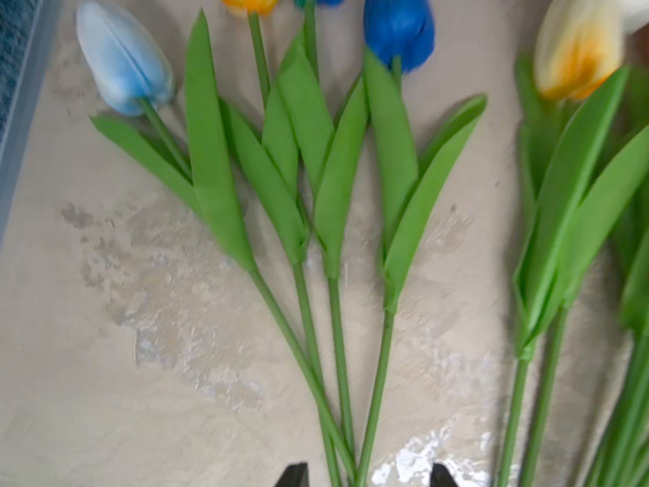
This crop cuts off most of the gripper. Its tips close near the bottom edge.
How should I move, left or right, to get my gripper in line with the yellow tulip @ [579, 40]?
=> right
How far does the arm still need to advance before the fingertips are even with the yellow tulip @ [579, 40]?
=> 0.104 meters
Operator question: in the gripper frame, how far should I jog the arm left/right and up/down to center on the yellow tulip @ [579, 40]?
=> right by 0.089 meters, then up by 0.108 meters
